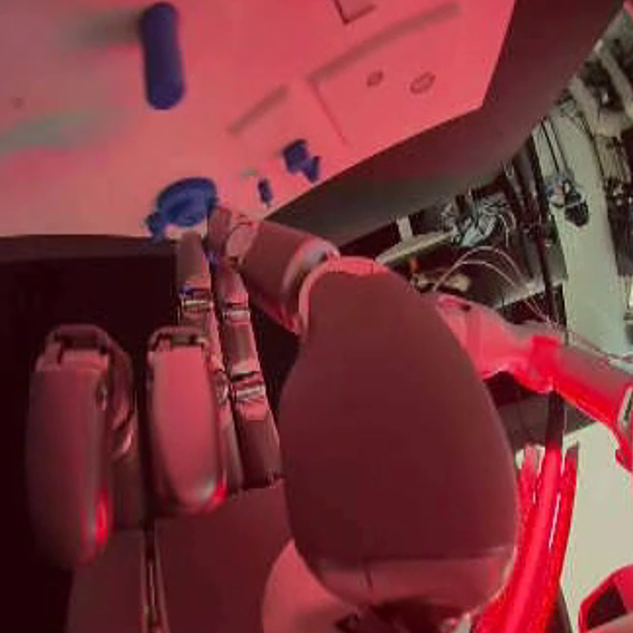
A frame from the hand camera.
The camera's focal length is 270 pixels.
How far is the gear at pixel (182, 206) away from pixel (297, 38) (cm)? -> 15.3 cm
Which has more distance from the camera: pixel (465, 227) or pixel (329, 114)? -> pixel (465, 227)
Can you tell how far pixel (215, 188) is from the camera (cm)? -> 23.4 cm
Quick one: depth of the gear at pixel (182, 206) (cm)? -> 21.2 cm
Where along the depth axis is pixel (233, 131), counting from the camera (cm)? -> 17.5 cm
So which is further, pixel (225, 159) or pixel (297, 38)? -> pixel (225, 159)
Estimate how far from the lens pixel (331, 180) is. Give it in cm. -> 32.7 cm
